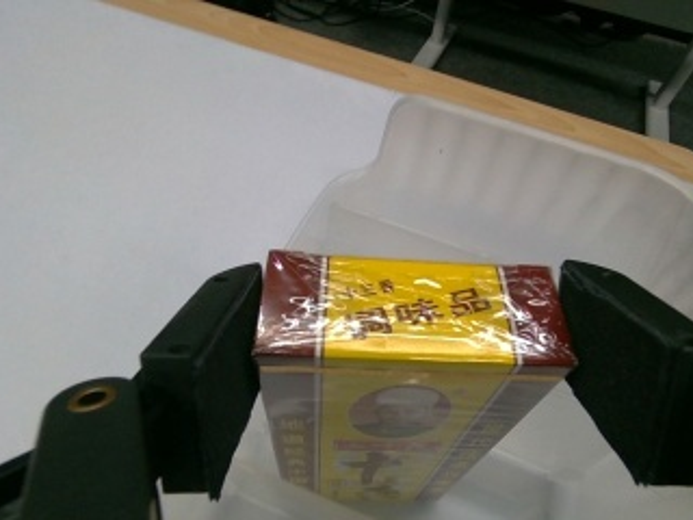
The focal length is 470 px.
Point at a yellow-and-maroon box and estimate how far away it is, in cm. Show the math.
Pixel: (412, 352)
Opposite edges: (261, 372), (549, 389)
Size in pixels = sqrt((549 - 261)^2 + (389 - 372)^2) = 289 px
Real size ≈ 5.2 cm
Distance from the camera = focal length * real size / size in pixels = 470 * 5.2 / 289 = 8.5 cm
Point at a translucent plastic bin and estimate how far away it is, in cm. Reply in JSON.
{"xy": [479, 189], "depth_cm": 20.8}
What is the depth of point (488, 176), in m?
0.20
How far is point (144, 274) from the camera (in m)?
0.23
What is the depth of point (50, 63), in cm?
32.3
